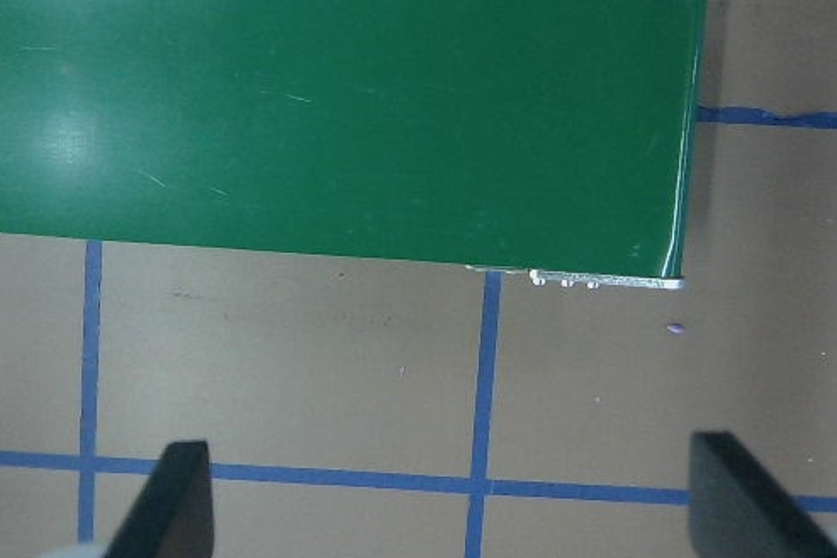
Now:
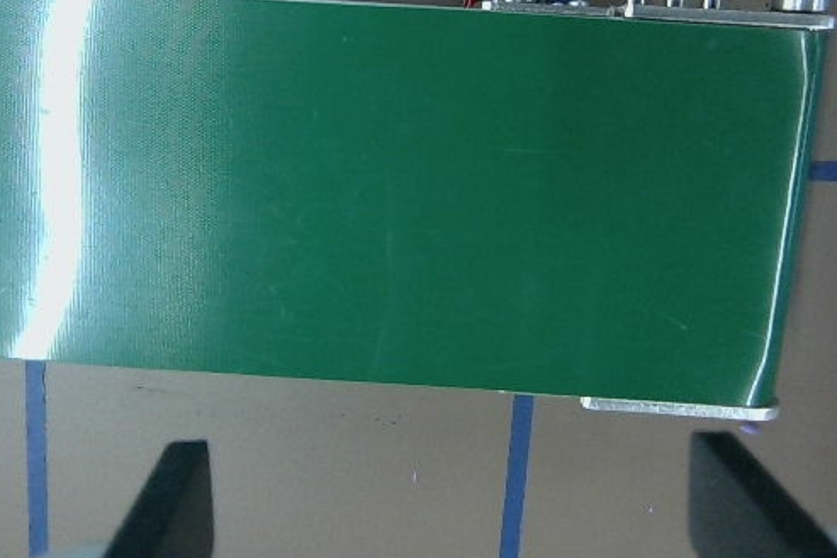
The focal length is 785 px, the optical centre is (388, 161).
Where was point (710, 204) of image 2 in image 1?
[624, 119]
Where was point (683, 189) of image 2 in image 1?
[603, 107]
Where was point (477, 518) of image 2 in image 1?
[454, 407]
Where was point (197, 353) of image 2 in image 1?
[233, 235]
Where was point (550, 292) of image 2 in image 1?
[505, 187]
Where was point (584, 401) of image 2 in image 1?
[532, 274]
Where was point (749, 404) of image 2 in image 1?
[662, 276]
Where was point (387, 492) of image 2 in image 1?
[380, 384]
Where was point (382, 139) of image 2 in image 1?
[377, 69]
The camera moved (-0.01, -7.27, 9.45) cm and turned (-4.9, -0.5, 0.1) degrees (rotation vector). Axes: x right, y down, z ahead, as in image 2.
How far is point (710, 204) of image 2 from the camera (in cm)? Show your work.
Same point in image 1: (624, 119)
Lens distortion: small
Without the rotation = (624, 119) rotated by (4.9, 0.5, -0.1) degrees = (633, 51)
Shift in y = 51 − 204 = -153 px
Pixels from centre = 51 − 161 = -110 px
Depth = (focal length × move down − pixels from centre × move ahead) / shift = (785 × (-7.27) − (-110) × 9.45) / (-153) = (-5706.95 − (-1039.5)) / (-153) = -4667.45 / (-153) = 30.5 cm
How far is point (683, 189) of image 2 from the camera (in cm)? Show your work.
Same point in image 1: (603, 107)
Lens distortion: small
Without the rotation = (603, 107) rotated by (4.9, 0.5, -0.1) degrees = (612, 38)
Shift in y = 38 − 189 = -151 px
Pixels from centre = 38 − 161 = -123 px
Depth = (focal length × move down − pixels from centre × move ahead) / shift = (785 × (-7.27) − (-123) × 9.45) / (-151) = (-5706.95 − (-1162.35)) / (-151) = -4544.6 / (-151) = 30.1 cm
